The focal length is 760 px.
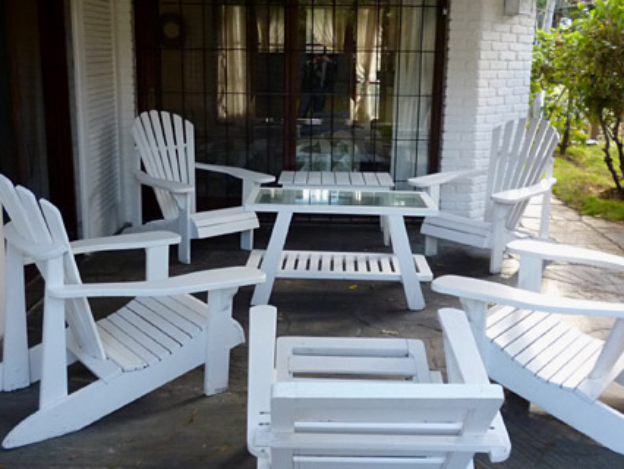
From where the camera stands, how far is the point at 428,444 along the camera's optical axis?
1.76 metres

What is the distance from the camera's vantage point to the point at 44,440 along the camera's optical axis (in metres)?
2.60

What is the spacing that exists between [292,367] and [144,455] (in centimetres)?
58

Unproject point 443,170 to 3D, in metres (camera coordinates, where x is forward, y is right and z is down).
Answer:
(5.90, 1.01, -0.49)

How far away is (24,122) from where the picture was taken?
4.62m

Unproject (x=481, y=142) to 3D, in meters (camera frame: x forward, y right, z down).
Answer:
(5.87, 1.30, -0.70)

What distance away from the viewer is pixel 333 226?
19.7 ft

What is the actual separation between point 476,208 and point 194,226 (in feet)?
8.30

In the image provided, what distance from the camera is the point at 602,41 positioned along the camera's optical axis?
6.41m

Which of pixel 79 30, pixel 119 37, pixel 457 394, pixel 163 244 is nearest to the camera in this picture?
pixel 457 394

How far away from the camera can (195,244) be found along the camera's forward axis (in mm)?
5299

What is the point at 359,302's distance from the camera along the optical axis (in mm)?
4166

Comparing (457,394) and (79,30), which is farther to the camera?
(79,30)

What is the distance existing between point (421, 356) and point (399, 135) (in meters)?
3.69

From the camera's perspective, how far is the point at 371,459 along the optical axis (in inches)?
76.2

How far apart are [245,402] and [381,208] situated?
1463 mm

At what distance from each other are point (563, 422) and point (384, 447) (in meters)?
1.32

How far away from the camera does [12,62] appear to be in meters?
4.33

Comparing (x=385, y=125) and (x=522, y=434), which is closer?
(x=522, y=434)

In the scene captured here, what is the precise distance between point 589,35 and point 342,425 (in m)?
5.77

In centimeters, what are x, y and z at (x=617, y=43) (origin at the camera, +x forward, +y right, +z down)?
(639, 255, -160)

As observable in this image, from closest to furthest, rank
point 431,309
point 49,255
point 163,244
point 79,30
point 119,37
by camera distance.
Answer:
point 49,255
point 163,244
point 431,309
point 79,30
point 119,37

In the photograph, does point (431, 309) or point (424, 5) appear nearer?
point (431, 309)
